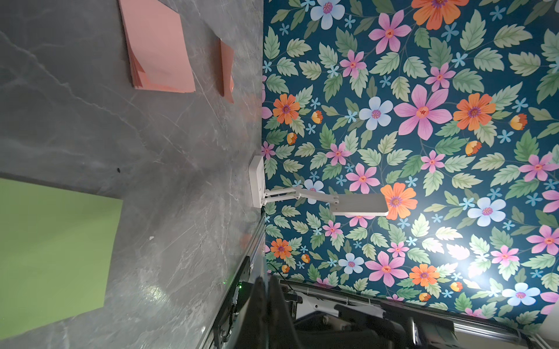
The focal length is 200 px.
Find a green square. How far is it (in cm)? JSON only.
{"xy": [59, 226], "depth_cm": 12.6}
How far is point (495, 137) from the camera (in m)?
0.526
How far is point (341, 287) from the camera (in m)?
0.792
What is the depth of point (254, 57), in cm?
48.4
